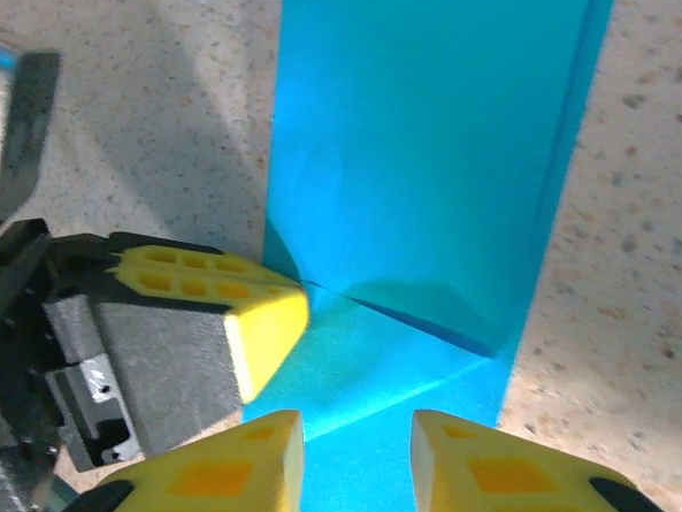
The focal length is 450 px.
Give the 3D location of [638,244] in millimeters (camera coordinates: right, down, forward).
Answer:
(73, -3, 107)

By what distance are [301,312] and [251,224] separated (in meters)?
0.046

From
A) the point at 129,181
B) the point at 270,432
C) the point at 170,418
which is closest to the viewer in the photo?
the point at 270,432

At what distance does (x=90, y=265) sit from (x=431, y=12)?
0.420 feet

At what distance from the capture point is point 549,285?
120 mm

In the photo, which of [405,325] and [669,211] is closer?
[669,211]

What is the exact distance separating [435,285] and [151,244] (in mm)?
99

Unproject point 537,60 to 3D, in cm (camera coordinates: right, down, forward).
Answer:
(5.2, -5.2, 11.8)

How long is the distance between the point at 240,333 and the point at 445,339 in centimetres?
6.2

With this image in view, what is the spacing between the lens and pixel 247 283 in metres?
0.151

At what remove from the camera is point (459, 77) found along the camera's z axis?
0.130m

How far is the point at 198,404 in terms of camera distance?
138mm

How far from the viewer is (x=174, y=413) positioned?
13.7cm

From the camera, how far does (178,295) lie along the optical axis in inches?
5.19

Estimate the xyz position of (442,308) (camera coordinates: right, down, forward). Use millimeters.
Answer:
(31, 16, 138)

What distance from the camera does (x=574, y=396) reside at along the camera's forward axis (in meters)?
0.118

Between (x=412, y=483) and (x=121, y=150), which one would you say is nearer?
(x=412, y=483)

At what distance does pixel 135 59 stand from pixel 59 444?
0.586 ft

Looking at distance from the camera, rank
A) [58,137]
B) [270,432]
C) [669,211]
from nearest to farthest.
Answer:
1. [270,432]
2. [669,211]
3. [58,137]

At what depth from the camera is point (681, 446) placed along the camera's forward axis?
0.342 feet

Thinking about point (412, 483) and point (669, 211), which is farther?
point (412, 483)

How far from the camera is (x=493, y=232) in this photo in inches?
5.02

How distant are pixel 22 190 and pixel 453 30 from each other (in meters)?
0.128
